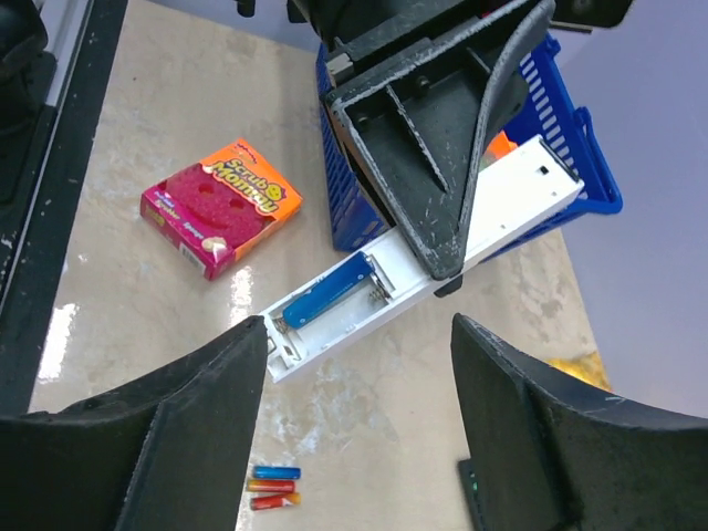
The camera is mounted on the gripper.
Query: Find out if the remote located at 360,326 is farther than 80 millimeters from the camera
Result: Yes.
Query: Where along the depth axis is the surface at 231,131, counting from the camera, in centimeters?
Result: It's 55.2 centimeters away.
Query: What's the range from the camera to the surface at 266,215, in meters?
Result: It's roughly 0.471 meters from the lens.
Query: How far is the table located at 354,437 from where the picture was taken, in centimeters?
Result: Its depth is about 45.0 centimeters.
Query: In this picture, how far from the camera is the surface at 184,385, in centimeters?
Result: Close to 8.5 centimeters.
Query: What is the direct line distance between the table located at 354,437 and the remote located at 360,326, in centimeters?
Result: They're about 31.2 centimeters apart.
